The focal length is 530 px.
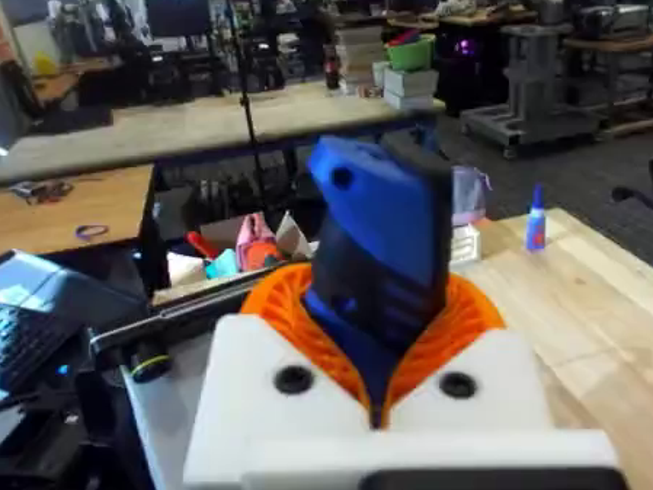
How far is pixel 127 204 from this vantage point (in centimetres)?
146.4

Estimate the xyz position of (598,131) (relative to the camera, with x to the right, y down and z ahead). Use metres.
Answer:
(1.973, -0.825, 3.718)

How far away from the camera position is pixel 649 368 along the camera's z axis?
0.607 meters

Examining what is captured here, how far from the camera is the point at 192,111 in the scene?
7.507 feet

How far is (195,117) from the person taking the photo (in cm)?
220.5

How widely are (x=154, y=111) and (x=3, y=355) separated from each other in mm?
1787

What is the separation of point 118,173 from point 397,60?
1127 mm

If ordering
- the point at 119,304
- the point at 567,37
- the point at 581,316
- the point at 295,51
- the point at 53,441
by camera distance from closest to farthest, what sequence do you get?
the point at 53,441 < the point at 581,316 < the point at 119,304 < the point at 295,51 < the point at 567,37

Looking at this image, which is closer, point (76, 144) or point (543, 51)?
point (76, 144)

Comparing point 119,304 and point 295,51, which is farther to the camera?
point 295,51

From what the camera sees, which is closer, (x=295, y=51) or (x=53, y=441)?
(x=53, y=441)

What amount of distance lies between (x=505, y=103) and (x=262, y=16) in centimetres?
204.9

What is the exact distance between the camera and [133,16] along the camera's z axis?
3.856 metres

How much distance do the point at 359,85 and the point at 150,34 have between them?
192.7 cm

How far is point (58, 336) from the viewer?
29.84 inches

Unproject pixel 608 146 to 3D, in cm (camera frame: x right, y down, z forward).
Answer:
(195.2, -68.5, 354.2)

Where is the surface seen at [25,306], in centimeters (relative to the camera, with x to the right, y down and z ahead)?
(-45.6, 9.3, 84.5)

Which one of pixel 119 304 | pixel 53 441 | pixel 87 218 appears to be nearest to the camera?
pixel 53 441

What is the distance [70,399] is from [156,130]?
182.4 cm

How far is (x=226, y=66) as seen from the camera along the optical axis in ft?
10.949

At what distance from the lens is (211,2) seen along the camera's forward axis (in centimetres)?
360.0

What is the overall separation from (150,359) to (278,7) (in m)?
4.097

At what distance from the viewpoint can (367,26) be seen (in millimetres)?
2296
